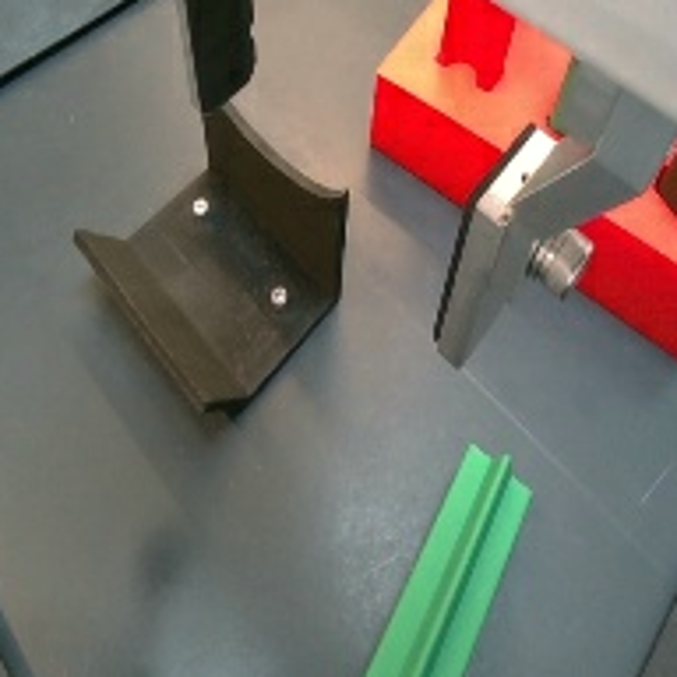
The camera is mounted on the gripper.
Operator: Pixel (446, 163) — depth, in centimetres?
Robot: Somewhere near 36.8 centimetres.
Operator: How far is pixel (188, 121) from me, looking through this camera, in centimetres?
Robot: 40.1 centimetres from the camera.
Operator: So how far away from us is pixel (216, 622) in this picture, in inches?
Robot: It's 10.5 inches away.
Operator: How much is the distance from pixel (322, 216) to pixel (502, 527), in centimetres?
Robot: Somewhere around 14.9 centimetres.
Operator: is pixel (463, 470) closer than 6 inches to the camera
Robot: no
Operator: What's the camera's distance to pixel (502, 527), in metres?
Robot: 0.272 metres, roughly.
